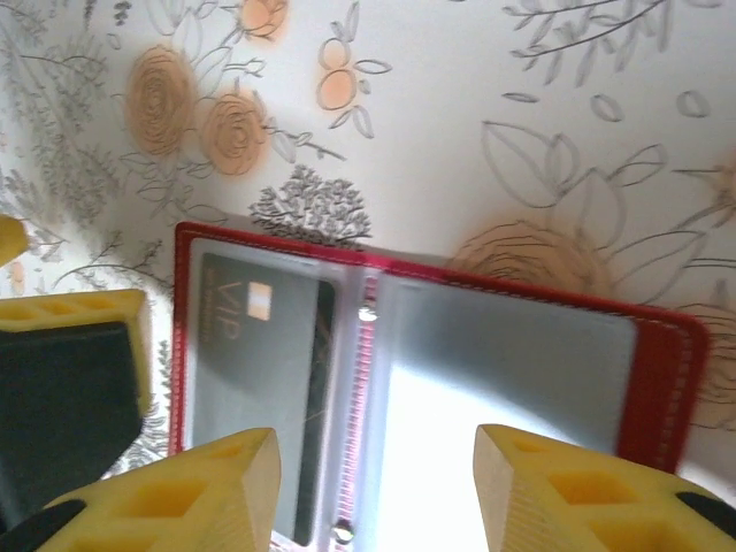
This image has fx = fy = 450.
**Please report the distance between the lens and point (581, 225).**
around 10.2 cm

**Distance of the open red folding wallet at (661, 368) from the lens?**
around 9.6 cm

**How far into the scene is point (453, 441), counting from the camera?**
around 12.2 cm

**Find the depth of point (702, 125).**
around 9.0 cm

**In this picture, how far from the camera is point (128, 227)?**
around 18.3 cm

